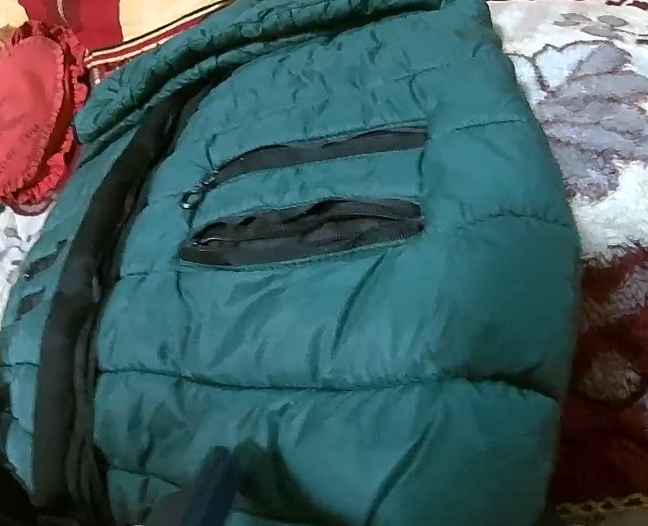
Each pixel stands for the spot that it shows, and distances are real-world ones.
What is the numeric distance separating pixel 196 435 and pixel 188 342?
0.035m

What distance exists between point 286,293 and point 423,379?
5.6 cm

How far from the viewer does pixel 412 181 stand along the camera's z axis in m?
0.131

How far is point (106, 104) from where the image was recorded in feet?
1.164

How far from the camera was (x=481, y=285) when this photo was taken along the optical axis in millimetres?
95

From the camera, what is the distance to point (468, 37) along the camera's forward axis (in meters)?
0.165

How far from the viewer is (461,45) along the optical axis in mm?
162

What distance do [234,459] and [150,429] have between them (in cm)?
6.4

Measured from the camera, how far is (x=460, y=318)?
9.3cm

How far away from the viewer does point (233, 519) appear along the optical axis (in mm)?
105

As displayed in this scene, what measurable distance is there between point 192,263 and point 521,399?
135mm

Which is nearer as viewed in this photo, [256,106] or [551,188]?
[551,188]

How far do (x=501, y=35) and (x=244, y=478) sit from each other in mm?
281

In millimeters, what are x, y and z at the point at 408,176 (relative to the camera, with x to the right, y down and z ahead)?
(28, -30, 133)

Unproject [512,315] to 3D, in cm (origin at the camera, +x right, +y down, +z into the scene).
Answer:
(4.5, 1.1, 8.8)

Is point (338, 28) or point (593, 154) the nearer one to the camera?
point (593, 154)

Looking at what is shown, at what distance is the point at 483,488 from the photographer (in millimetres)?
71

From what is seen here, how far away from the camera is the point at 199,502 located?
3.11 inches

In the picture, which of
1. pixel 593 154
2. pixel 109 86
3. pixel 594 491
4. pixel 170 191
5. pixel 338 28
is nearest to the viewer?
pixel 594 491

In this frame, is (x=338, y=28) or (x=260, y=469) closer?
(x=260, y=469)

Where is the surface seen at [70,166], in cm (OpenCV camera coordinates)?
(-44.7, -19.7, 60.3)

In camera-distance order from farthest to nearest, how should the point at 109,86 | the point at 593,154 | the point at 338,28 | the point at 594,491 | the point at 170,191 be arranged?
the point at 109,86, the point at 338,28, the point at 170,191, the point at 593,154, the point at 594,491
